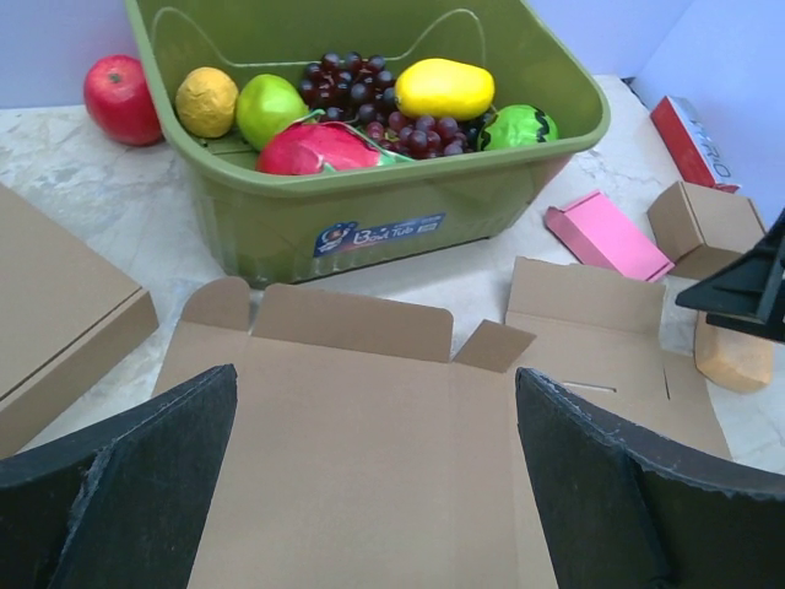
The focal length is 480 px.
Suppose someone exchanges the positions of the yellow mango-shaped fruit at pixel x=437, y=86 and the green apple at pixel x=271, y=104; where would the yellow mango-shaped fruit at pixel x=437, y=86 sit relative to the green apple at pixel x=271, y=104 in the photo, left or right?
Left.
When pixel columns are numbered from the left, which object has the smaller column index, the yellow mango-shaped fruit at pixel x=437, y=86 or the green apple at pixel x=271, y=104?
The green apple.
Relative to the red apple at pixel x=118, y=101, is a rightward gripper move in the camera view a move away from or toward it?
Away from.
If the camera had to dodge the red apple at pixel x=118, y=101, which way should it dodge, right or left?
Right.
